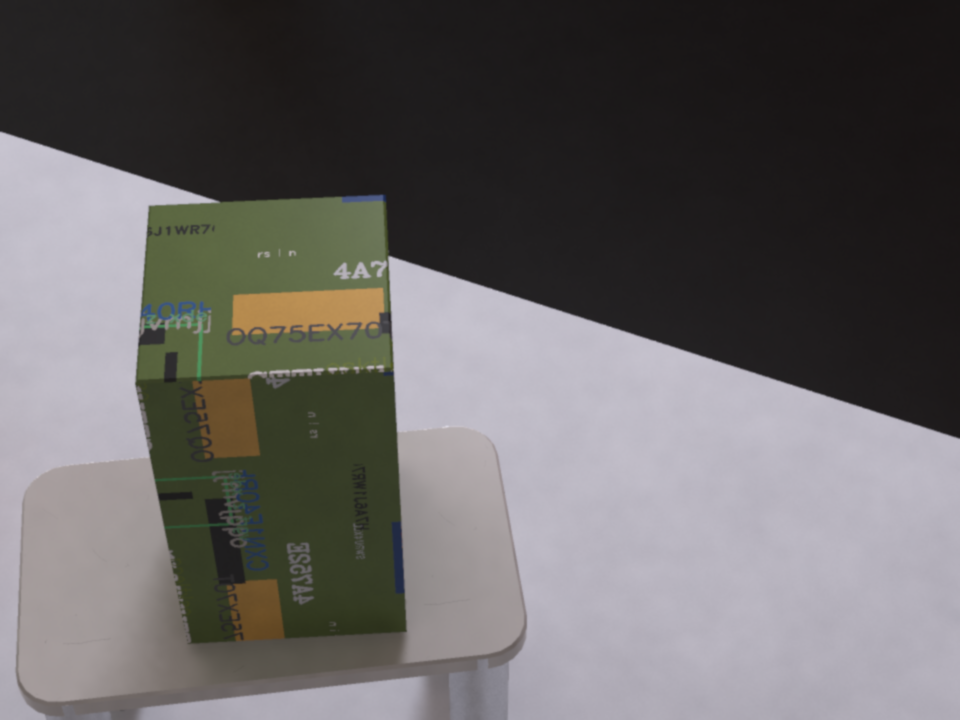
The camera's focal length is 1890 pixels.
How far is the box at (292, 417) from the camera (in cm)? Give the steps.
True size ≈ 7.0 cm
Endpoints: (143, 425), (395, 413)
Apparent size = sqrt((395 - 143)^2 + (425 - 413)^2) = 252 px
Distance = focal length * true size / apparent size = 1890 * 7.0 / 252 = 52.5 cm
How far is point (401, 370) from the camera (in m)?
0.856
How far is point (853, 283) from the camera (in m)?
2.020
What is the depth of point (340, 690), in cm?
74.1
